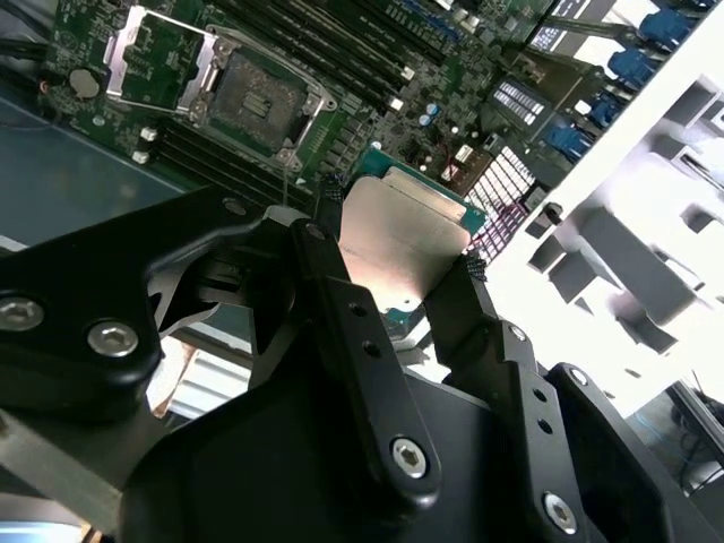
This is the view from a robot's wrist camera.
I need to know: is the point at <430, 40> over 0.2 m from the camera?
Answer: Yes
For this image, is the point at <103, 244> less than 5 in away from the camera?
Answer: Yes
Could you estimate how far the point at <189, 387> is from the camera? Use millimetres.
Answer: ~520 mm
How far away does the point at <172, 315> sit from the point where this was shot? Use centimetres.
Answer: ~9.8 cm
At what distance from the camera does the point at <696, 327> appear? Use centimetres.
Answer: ~28.6 cm
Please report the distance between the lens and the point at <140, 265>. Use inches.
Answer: ~3.0 in
